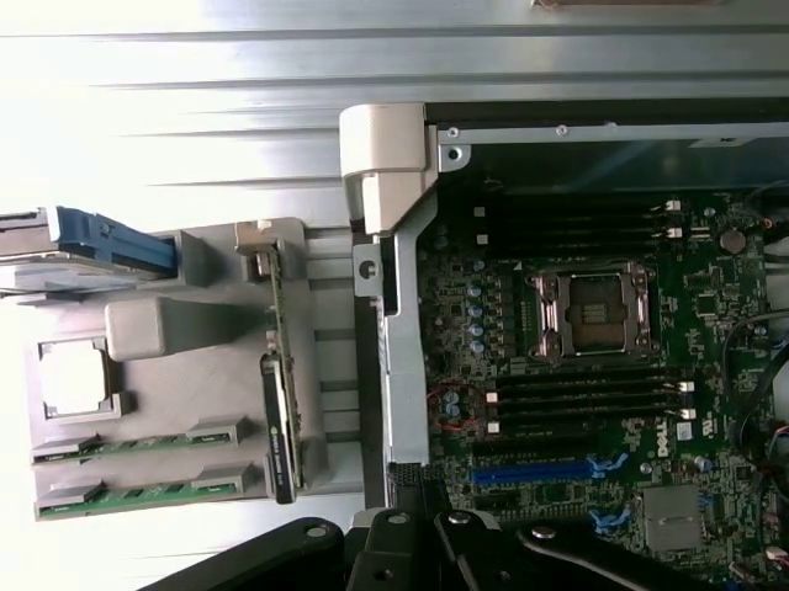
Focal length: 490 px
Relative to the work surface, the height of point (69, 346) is 1.7 centimeters.
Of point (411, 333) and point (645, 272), point (645, 272) is lower.
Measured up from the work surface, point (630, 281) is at 1.9 centimeters.
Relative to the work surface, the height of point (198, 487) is 1.6 centimeters.
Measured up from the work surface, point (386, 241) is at 14.8 centimeters.
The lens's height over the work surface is 37.4 centimeters.
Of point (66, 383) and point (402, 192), point (402, 192) is higher.
